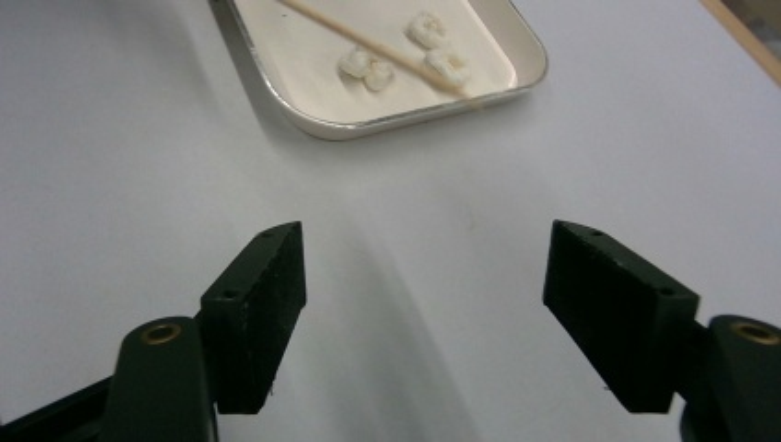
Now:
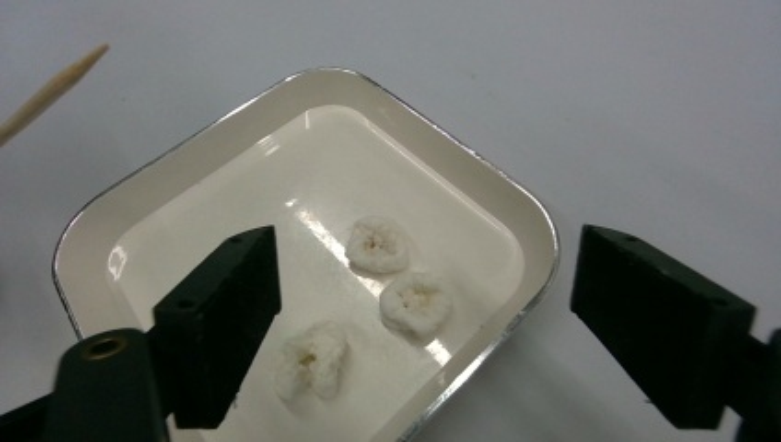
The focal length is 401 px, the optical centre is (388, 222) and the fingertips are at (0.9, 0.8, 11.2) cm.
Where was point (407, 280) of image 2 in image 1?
[447, 52]
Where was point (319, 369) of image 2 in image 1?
[379, 66]
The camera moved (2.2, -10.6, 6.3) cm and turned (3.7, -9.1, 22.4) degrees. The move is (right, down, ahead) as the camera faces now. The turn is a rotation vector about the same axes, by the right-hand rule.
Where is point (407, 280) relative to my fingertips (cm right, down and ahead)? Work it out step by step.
Same point in image 1: (447, 52)
Lens distortion: small
Corrected for the turn = (447, 52) rotated by (-3.7, 9.1, -22.4) degrees = (445, 56)
Shift in y = 56 − 280 = -224 px
Pixels from centre = 56 − 222 = -166 px
Depth = (focal length × move down − pixels from centre × move ahead) ÷ shift = (401 × (-10.6) − (-166) × 6.3) ÷ (-224) = (-4250.6 − (-1045.8)) ÷ (-224) = -3204.8 ÷ (-224) = 14.3 cm
Right of the camera = (x − centre x) × depth ÷ focal length = (407 − 388) × 14.3 ÷ 401 = 0.7 cm
Down from the camera = (y − centre y) × depth ÷ focal length = (280 − 222) × 14.3 ÷ 401 = 2.1 cm
Offset = (right, down, depth) − fingertips = (0.7, 2.1, 14.3) − (0.9, 0.8, 11.2) = (-0.2, 1.3, 3.1) cm
Would the fingertips close on that exact spot? no
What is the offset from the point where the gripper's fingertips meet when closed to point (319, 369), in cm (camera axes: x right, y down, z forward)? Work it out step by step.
Same point in image 1: (379, 66)
Lens distortion: small
Corrected for the turn = (379, 66) rotated by (-3.7, 9.1, -22.4) degrees = (388, 97)
Shift in y = 97 − 369 = -272 px
Pixels from centre = 97 − 222 = -125 px
Depth = (focal length × move down − pixels from centre × move ahead) ÷ shift = (401 × (-10.6) − (-125) × 6.3) ÷ (-272) = (-4250.6 − (-787.5)) ÷ (-272) = -3463.1 ÷ (-272) = 12.7 cm
Right of the camera = (x − centre x) × depth ÷ focal length = (319 − 388) × 12.7 ÷ 401 = -2.2 cm
Down from the camera = (y − centre y) × depth ÷ focal length = (369 − 222) × 12.7 ÷ 401 = 4.7 cm
Offset = (right, down, depth) − fingertips = (-2.2, 4.7, 12.7) − (0.9, 0.8, 11.2) = (-3.1, 3.9, 1.5) cm
Would the fingertips close on that exact spot? no
